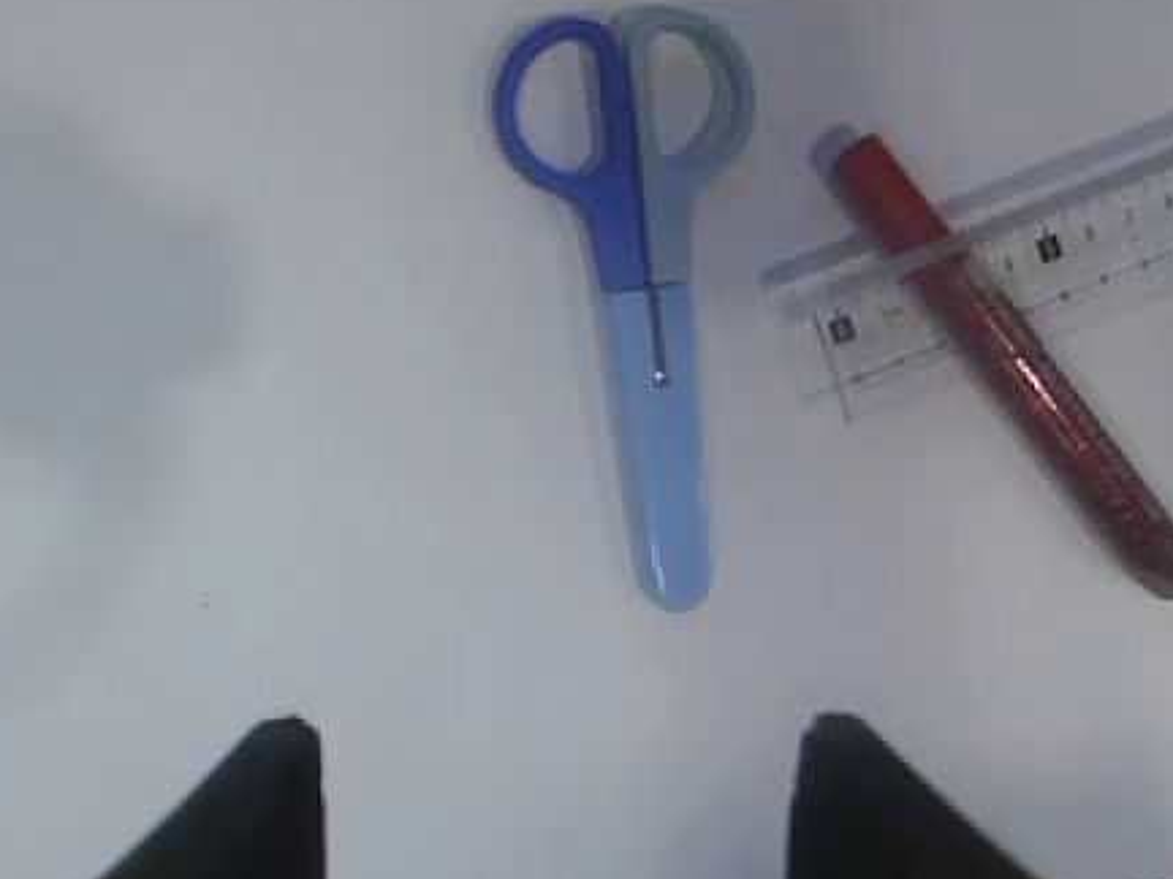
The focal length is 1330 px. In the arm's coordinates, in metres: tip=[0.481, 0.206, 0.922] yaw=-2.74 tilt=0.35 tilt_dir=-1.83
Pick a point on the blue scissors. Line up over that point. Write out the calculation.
Blue scissors: at (644, 299)
Going straight down, the gripper lands at: (383, 544)
Offset right in the picture: about 0.052 m
Offset up in the picture: about 0.049 m
Picture right, in the arm's axes = (cos(yaw), sin(yaw)) = (cos(-2.74), sin(-2.74)) = (-0.920, -0.391)
Picture up, in the arm's axes = (-sin(yaw), cos(yaw)) = (0.391, -0.920)
Move = offset right * picture right + offset up * picture up = 0.052 * (-0.920, -0.391) + 0.049 * (0.391, -0.920) = (-0.029, -0.065) m
Target = tip + move = (0.481, 0.206) + (-0.029, -0.065) = (0.452, 0.141) m
Distance to move = sqrt((-0.029)^2 + (-0.065)^2) = 0.071 m
Lined up before moving (within 0.02 m)? 0.071 >= 0.02, so no
